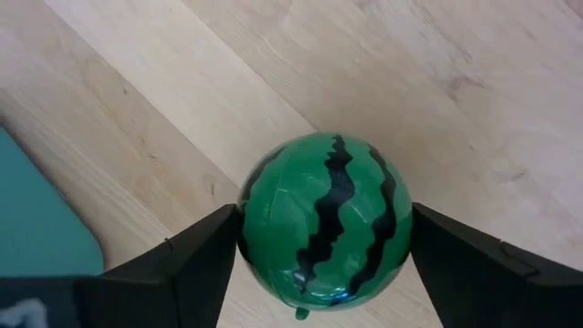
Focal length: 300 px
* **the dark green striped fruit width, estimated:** 5.2 cm
